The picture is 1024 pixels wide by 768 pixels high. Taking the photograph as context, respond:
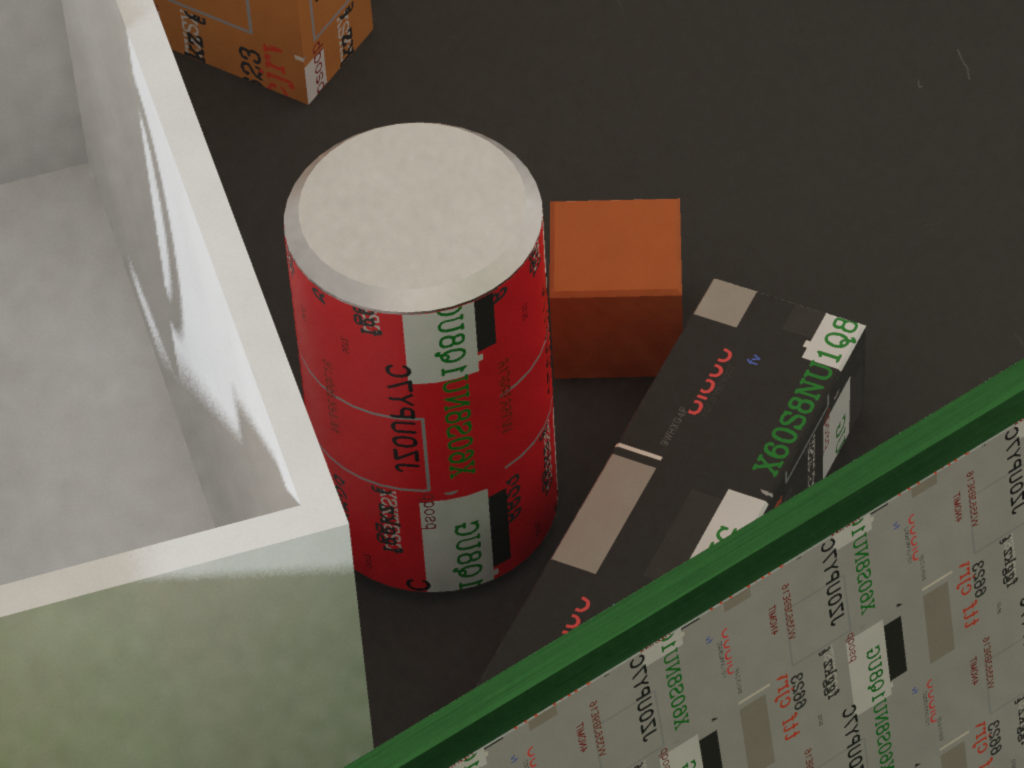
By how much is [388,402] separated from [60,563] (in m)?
0.124

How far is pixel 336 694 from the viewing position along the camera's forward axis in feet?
3.421

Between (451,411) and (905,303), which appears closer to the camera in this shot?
(451,411)

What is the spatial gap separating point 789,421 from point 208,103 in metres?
0.234

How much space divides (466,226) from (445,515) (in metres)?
0.089

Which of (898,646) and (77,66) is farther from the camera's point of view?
(77,66)

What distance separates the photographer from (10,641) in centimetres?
99.2

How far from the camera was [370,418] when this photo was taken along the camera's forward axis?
1145 millimetres

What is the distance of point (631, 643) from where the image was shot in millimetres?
938

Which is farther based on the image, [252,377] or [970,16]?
[970,16]

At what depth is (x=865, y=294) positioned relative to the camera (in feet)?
4.153

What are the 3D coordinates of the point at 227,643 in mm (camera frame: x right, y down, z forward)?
(-65, 59, 1016)

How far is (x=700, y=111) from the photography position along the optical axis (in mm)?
1316

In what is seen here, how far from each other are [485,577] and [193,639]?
0.195 m

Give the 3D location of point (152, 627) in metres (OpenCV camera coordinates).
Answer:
(-0.081, 0.055, 1.004)

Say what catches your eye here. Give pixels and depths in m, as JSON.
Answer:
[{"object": "cube", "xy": [614, 286], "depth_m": 1.223}]

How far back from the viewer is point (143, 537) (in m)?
1.214

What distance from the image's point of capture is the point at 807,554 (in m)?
0.957
